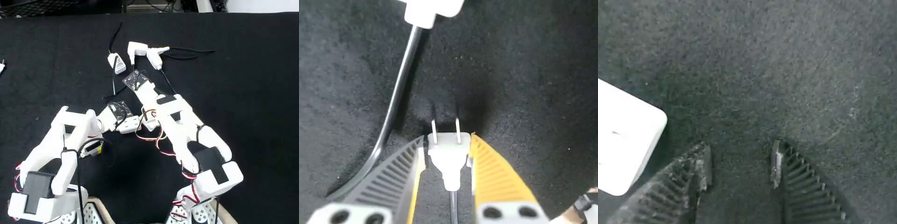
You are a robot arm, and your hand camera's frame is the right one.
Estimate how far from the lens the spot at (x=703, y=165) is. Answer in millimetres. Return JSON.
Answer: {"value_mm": 108}
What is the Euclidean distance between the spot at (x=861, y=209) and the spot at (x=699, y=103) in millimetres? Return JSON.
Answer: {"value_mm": 88}
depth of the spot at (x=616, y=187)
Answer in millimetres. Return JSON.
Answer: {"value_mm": 96}
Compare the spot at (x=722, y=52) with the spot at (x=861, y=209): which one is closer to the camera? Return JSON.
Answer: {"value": "spot at (x=722, y=52)"}
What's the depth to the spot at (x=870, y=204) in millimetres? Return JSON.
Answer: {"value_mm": 133}
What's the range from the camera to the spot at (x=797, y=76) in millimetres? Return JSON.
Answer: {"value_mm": 115}
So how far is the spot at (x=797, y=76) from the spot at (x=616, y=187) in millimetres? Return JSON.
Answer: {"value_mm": 77}
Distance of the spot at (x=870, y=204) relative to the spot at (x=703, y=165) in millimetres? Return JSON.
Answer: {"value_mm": 80}
